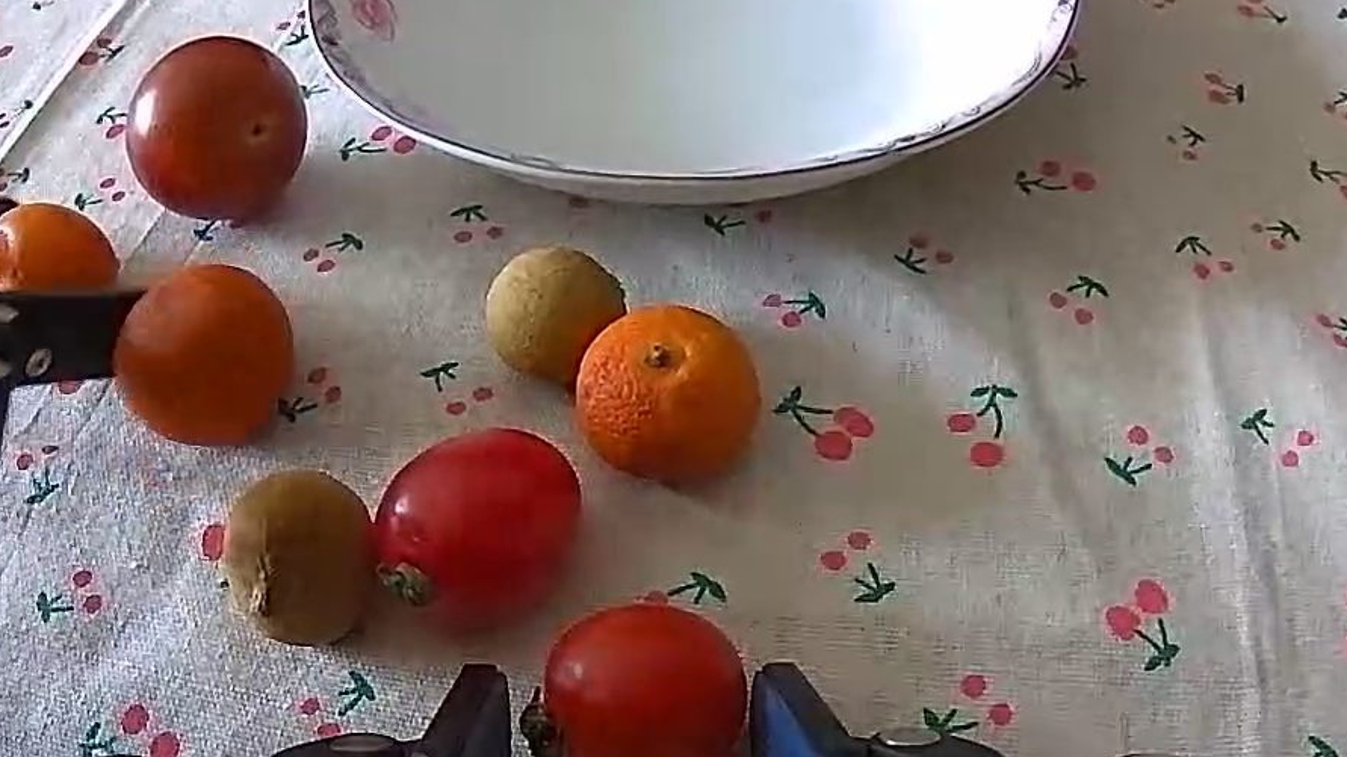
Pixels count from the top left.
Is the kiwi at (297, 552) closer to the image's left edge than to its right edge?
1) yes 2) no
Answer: 1)
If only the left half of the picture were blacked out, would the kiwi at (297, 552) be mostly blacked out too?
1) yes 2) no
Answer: 1)
